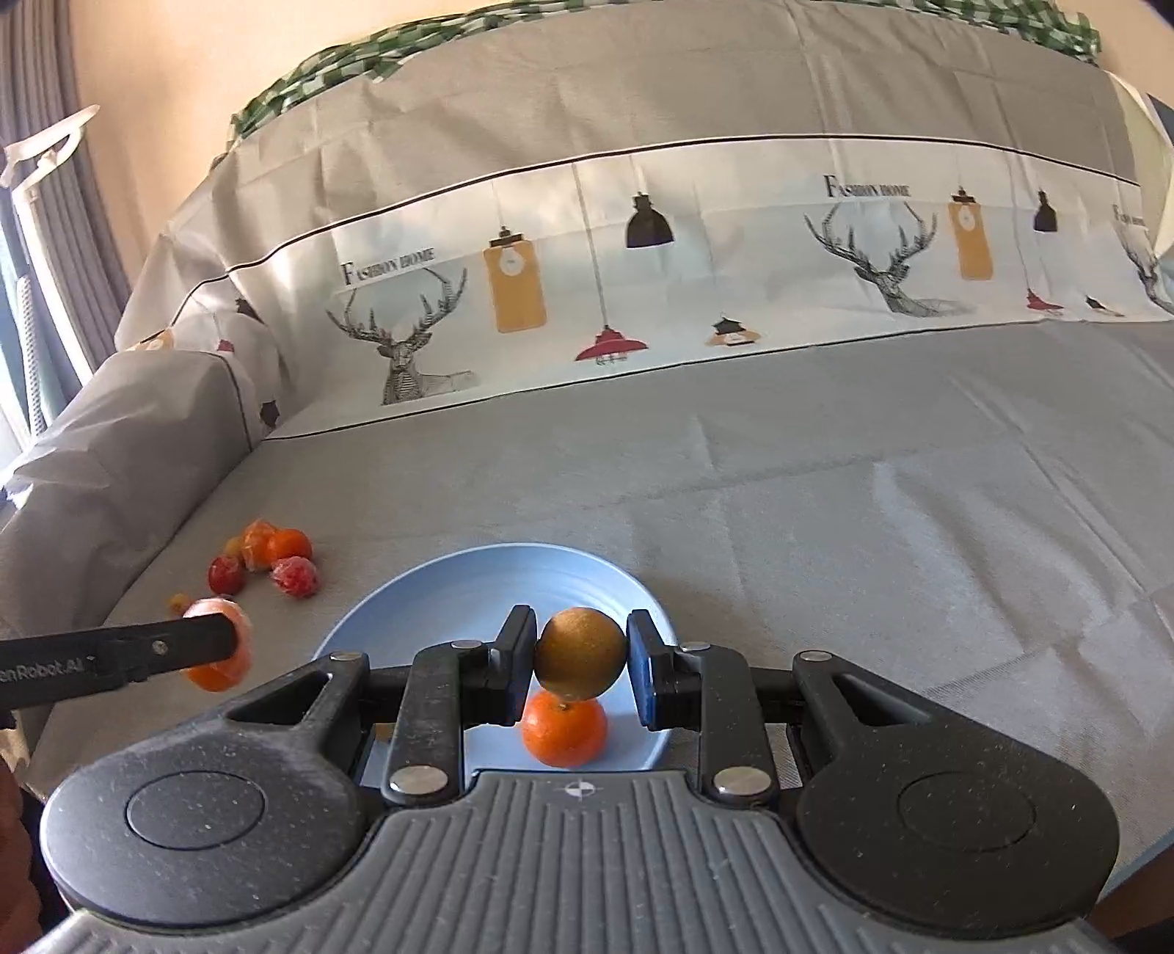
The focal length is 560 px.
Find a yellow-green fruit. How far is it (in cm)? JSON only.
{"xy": [580, 654], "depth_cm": 12.3}
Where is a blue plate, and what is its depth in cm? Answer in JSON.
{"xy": [462, 594], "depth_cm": 32.5}
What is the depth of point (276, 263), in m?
0.608
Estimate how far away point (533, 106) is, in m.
0.541
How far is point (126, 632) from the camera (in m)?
0.129
